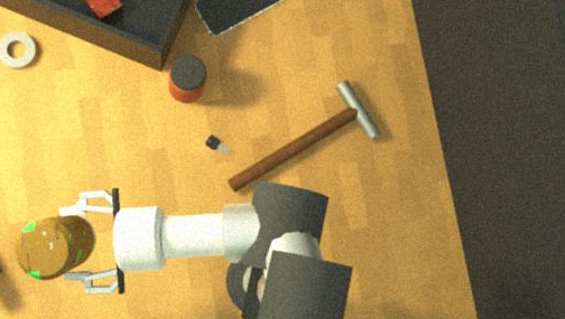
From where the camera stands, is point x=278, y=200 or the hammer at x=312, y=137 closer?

point x=278, y=200

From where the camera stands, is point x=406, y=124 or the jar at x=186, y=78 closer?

the jar at x=186, y=78

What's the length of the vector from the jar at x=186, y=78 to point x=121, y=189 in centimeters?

about 22.4 centimetres

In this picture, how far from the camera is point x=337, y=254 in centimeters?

about 108.4 centimetres

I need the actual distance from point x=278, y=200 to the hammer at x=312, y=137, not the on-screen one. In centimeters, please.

about 37.6 centimetres

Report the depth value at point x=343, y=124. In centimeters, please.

about 109.3 centimetres

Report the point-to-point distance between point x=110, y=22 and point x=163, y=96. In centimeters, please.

about 16.0 centimetres

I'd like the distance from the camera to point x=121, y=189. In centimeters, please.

about 102.9 centimetres

